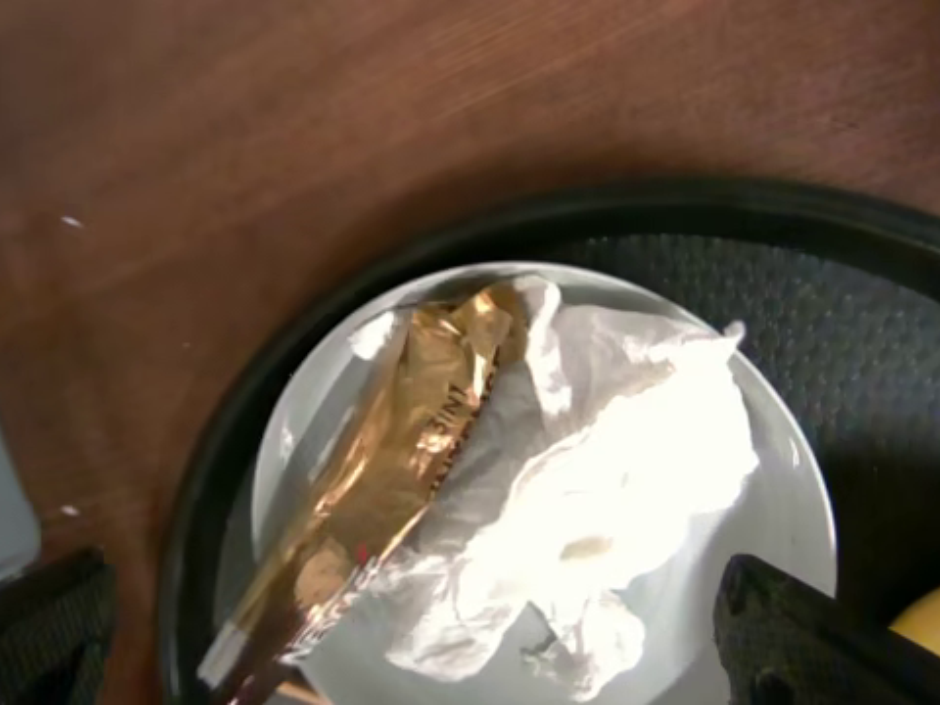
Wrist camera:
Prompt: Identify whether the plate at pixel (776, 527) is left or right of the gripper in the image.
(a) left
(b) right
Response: b

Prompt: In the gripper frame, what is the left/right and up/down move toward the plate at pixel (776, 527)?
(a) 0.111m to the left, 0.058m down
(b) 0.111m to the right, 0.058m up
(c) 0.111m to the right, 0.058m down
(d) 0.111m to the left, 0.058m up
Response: c

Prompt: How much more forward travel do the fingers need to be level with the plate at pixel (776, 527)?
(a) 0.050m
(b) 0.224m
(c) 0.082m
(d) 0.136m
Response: c

